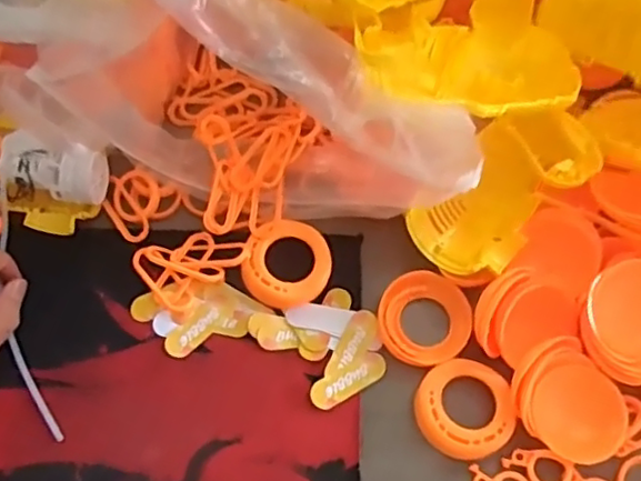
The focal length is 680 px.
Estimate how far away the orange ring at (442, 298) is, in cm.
41.7
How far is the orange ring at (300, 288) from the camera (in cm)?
42.7
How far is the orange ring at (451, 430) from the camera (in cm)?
39.4
